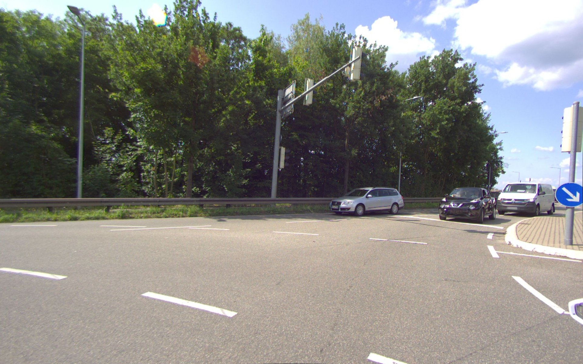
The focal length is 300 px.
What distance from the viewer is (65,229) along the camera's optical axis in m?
8.70

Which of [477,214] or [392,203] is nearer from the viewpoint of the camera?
[477,214]

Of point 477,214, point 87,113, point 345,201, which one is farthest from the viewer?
point 87,113

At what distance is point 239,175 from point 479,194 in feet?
50.3

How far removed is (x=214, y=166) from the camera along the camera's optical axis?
69.9 ft

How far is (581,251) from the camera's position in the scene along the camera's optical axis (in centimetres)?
677

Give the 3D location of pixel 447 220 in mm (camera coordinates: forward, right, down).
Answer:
(12972, 6653, 1504)

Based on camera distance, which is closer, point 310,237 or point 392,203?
point 310,237

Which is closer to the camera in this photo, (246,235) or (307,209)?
(246,235)

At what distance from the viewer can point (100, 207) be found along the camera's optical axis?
14.8 m

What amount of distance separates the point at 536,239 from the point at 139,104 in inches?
617

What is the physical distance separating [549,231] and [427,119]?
18.0 metres

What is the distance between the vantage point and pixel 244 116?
19.0 meters

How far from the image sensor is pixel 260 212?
15.1m

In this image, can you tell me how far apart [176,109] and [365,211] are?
10.9m

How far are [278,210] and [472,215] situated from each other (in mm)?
9010

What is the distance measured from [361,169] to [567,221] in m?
14.7

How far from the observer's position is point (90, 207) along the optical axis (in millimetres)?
12432

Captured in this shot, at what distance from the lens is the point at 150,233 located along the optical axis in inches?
324

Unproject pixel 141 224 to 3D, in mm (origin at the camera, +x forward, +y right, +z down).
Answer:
(10060, -5111, 1316)

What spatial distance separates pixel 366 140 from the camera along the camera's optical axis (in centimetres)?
2503

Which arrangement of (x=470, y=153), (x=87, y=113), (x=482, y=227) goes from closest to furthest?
1. (x=482, y=227)
2. (x=87, y=113)
3. (x=470, y=153)

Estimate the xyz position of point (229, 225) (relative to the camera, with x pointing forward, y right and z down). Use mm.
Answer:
(10218, -2189, 1366)
